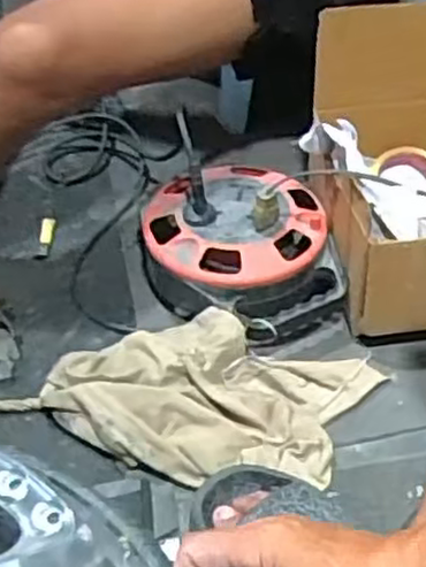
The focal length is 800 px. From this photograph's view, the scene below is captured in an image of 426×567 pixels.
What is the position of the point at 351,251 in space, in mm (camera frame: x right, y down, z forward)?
(146, -34, 830)

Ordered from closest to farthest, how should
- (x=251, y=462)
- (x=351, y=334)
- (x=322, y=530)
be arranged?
(x=322, y=530) → (x=251, y=462) → (x=351, y=334)

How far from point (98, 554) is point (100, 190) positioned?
0.677 m

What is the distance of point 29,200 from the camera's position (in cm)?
108.1

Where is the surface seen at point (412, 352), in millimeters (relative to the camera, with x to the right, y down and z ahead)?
(222, 77, 864)

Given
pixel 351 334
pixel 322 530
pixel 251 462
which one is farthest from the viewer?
pixel 351 334

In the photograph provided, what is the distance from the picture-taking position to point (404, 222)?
31.46 inches

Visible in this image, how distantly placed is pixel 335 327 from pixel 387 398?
11.7 cm

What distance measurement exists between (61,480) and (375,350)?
0.413 m

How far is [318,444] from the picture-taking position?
0.750 metres

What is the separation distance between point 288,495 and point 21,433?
281 mm

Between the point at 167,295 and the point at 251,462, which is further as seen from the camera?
the point at 167,295

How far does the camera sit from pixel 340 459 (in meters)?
0.762

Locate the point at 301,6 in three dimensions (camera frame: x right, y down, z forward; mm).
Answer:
(101, -312, 912)

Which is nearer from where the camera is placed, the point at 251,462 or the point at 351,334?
the point at 251,462

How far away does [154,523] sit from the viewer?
0.711m

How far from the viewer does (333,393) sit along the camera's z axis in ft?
2.673

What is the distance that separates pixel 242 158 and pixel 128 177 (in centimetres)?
16.9

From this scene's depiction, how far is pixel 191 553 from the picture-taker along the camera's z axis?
40.5 cm

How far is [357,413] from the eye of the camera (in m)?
0.802

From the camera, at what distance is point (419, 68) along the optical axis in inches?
37.86

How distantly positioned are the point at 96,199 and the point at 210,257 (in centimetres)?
28.4
